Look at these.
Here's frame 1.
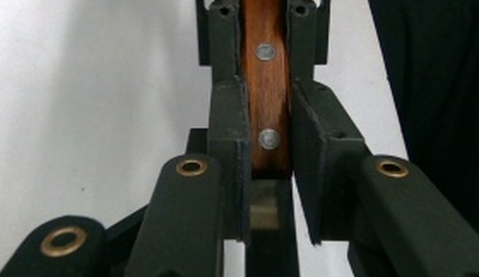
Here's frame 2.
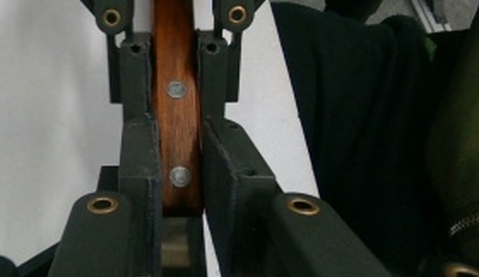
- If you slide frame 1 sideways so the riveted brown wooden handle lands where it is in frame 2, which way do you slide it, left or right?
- Left
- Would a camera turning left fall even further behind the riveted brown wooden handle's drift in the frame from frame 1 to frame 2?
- No
